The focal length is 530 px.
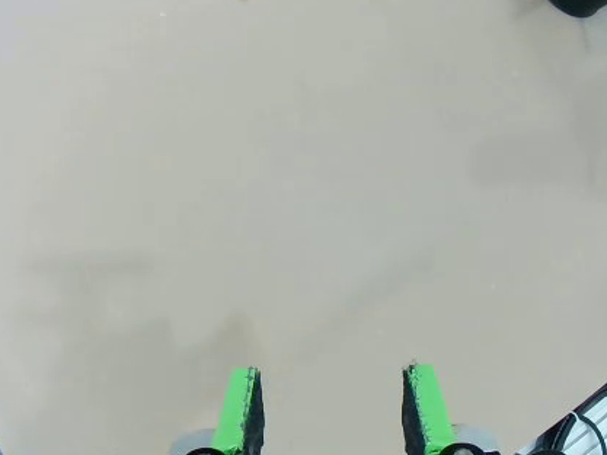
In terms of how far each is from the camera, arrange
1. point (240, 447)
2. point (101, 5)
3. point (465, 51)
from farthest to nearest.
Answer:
point (465, 51) → point (101, 5) → point (240, 447)

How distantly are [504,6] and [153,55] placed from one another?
277 mm

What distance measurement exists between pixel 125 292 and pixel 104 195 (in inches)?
2.67

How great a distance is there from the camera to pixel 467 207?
1.244ft

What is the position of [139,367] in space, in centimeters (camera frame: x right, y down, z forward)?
(-11.4, 9.6, 34.4)

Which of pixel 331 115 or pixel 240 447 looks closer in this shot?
pixel 240 447

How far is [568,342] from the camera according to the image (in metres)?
0.394

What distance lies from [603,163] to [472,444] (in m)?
0.383

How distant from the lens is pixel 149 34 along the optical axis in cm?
34.5

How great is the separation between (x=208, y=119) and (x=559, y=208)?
0.280 meters

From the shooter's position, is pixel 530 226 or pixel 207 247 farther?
pixel 530 226

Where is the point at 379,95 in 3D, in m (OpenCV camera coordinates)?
(0.054, -0.096, 0.369)

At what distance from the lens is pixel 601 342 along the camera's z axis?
1.313 ft

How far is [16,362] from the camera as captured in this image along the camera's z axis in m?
0.331

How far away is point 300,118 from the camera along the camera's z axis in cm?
36.1

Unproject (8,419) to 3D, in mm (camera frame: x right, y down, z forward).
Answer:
(-220, 139, 329)

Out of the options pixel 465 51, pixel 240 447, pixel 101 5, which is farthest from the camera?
pixel 465 51

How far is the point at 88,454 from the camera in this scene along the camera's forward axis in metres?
0.338

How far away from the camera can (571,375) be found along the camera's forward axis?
0.395 metres

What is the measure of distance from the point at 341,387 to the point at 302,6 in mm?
277

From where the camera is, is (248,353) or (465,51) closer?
(248,353)

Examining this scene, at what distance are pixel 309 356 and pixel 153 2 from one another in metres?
0.277

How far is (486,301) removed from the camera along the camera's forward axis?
1.253ft
